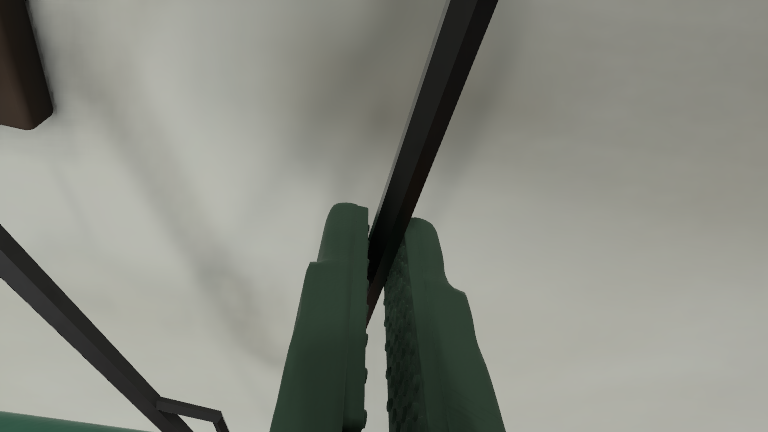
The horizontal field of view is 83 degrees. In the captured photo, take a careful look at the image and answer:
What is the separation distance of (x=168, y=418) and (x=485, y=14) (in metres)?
0.203

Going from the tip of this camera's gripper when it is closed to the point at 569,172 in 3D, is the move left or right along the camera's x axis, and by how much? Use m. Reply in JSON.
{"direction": "right", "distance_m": 0.090}

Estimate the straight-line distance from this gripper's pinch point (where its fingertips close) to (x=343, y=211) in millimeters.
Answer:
29

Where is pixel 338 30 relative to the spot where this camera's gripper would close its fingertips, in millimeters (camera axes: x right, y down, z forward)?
(-15, -70, 20)

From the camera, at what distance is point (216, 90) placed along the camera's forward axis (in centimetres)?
18.5

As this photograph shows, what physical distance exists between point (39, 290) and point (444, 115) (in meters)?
0.134

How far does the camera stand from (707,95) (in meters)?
0.178

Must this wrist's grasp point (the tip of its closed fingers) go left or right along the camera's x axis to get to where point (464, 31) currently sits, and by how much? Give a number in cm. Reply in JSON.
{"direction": "right", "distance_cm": 1.7}

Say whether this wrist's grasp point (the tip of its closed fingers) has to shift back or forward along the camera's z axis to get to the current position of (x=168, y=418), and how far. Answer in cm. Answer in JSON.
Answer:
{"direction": "forward", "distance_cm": 4.5}

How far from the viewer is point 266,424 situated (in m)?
0.397

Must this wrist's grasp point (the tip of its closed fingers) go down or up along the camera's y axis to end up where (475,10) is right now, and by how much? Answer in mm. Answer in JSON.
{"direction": "up", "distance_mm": 34}

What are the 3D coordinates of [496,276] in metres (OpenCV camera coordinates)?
(0.065, 0.035, 0.254)

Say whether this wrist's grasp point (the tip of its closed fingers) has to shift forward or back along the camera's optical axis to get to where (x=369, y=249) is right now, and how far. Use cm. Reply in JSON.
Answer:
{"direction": "back", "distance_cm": 3.1}

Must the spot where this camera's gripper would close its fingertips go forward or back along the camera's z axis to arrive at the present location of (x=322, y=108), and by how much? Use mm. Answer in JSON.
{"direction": "forward", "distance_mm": 42}

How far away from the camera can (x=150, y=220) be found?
0.236 metres

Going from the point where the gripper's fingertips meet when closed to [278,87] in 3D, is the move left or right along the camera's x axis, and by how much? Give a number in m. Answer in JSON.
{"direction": "left", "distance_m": 0.041}

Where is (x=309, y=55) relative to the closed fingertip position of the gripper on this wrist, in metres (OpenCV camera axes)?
(-0.027, -0.063, 0.027)

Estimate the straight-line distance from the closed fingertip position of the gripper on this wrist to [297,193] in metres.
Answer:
0.085

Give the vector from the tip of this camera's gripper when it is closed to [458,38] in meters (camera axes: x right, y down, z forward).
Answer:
(0.016, -0.031, -0.069)
